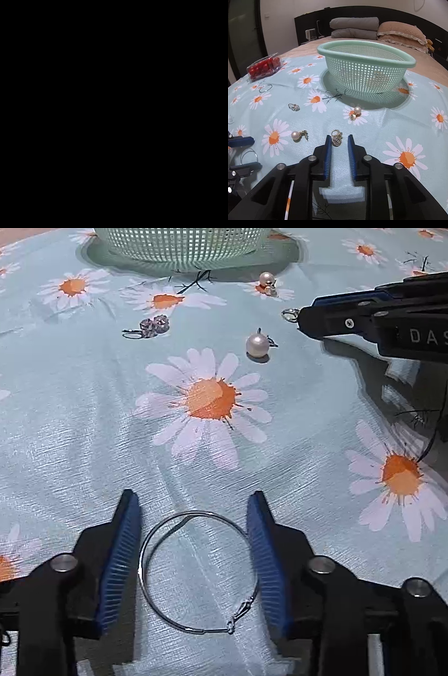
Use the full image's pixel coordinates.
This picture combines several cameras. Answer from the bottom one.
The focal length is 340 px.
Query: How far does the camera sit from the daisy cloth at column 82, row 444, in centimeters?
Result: 12.9cm
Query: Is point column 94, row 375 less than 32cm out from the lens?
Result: yes
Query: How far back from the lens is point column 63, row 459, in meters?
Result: 0.124m
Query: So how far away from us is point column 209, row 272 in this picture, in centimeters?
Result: 23.0cm
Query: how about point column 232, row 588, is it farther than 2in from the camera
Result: yes
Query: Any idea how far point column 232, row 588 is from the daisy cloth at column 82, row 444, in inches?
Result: 3.2in
